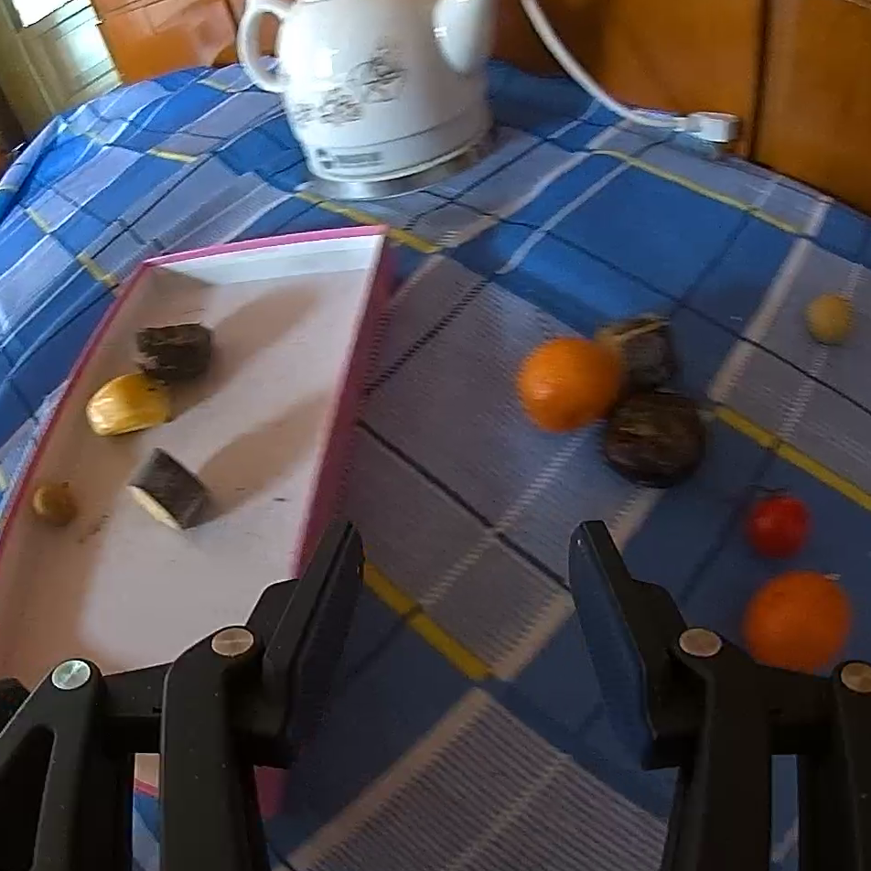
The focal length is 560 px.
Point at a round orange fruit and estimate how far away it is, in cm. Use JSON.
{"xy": [570, 378], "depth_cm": 22.5}
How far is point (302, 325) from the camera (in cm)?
31.1
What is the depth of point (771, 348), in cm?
25.8
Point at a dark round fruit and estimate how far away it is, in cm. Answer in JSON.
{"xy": [657, 432], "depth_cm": 21.7}
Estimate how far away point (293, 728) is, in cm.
6.5
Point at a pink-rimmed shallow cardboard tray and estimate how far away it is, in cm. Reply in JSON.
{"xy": [112, 589], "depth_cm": 22.3}
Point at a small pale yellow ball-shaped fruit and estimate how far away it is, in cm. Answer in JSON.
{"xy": [830, 312], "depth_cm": 24.6}
